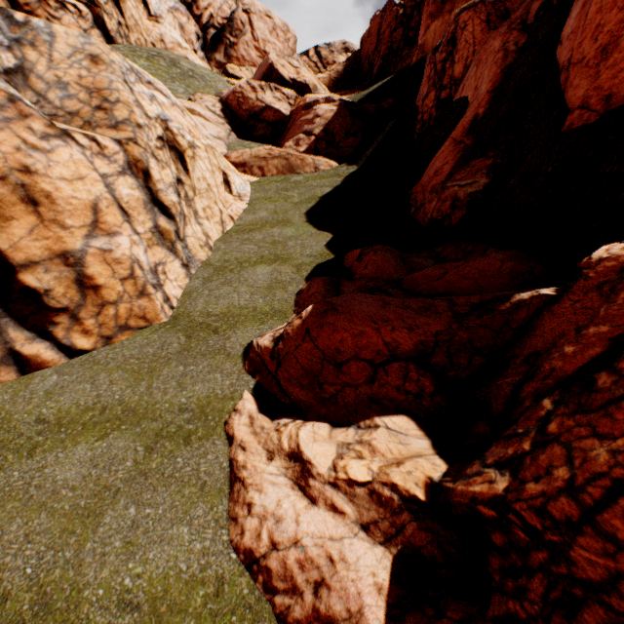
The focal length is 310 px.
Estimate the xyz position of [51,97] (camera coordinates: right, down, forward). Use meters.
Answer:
(-7.33, -6.05, 8.77)

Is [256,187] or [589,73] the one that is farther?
[256,187]

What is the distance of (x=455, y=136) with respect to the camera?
11273 mm

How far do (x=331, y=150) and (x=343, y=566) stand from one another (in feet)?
75.8

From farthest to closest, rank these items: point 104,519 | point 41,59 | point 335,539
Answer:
1. point 41,59
2. point 104,519
3. point 335,539

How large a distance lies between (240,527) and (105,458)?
3.02m

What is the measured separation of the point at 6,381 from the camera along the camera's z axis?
732 centimetres

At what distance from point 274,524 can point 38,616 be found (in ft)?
10.8

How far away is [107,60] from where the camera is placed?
9688mm

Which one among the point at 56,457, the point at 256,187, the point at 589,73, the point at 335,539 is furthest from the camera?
the point at 256,187

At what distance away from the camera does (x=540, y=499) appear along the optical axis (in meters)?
3.16

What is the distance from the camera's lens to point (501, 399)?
5.06 meters

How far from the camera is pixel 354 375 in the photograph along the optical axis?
6.59 metres

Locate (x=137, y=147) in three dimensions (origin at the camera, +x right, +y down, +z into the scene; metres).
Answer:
(-5.19, -4.90, 9.31)

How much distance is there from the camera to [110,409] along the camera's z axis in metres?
6.71

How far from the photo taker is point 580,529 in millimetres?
2895

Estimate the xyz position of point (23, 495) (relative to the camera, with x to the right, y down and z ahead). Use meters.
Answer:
(-5.02, 3.20, 5.43)

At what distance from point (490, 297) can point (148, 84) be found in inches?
508

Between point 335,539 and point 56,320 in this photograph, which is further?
point 56,320

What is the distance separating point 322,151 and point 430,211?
45.1 feet

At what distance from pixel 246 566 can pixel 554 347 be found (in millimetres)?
5660

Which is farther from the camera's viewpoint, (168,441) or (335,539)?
(168,441)

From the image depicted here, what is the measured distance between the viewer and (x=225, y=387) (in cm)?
699
